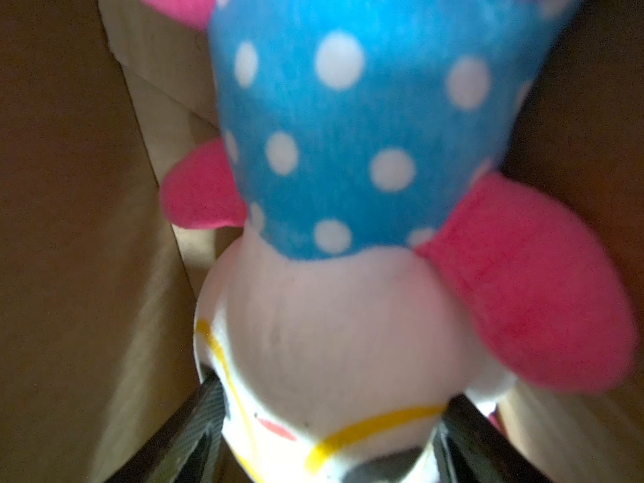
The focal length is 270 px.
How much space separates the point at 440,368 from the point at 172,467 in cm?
6.9

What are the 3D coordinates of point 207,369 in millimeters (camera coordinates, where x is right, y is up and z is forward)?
(-37, -39, 89)

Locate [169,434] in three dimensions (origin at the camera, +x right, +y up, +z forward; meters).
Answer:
(-0.039, -0.046, 0.070)

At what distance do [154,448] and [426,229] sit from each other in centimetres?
8.0

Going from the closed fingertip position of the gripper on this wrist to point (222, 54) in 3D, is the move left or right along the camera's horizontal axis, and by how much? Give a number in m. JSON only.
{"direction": "left", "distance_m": 0.020}

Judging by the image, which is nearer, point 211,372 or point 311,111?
point 311,111

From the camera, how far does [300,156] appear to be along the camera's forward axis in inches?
2.18

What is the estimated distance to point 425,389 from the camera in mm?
66

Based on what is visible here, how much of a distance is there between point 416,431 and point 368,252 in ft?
0.143

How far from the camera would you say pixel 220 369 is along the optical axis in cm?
7.9

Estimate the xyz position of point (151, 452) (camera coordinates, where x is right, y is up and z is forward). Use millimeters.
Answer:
(-40, -46, 65)

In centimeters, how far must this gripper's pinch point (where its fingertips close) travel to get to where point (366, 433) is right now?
3.2

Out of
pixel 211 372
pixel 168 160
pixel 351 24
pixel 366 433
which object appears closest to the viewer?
pixel 351 24

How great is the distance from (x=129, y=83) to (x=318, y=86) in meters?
0.103

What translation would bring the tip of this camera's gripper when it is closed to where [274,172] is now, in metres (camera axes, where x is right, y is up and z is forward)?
(-0.009, 0.062, -0.037)

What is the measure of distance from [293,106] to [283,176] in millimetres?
13

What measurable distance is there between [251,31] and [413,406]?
0.277ft

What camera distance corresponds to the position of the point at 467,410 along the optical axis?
7.3cm

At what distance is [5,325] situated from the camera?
0.067m

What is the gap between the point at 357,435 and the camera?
67 millimetres

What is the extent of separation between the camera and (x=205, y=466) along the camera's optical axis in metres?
0.084

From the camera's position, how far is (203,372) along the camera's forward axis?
92 mm

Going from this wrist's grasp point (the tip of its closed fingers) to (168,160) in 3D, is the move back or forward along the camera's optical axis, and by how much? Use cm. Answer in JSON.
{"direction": "forward", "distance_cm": 2.8}

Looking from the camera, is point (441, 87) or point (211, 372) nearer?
point (441, 87)

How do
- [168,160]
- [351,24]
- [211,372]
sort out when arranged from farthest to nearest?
[168,160]
[211,372]
[351,24]

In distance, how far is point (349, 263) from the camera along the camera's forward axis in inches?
2.51

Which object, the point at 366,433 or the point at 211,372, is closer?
the point at 366,433
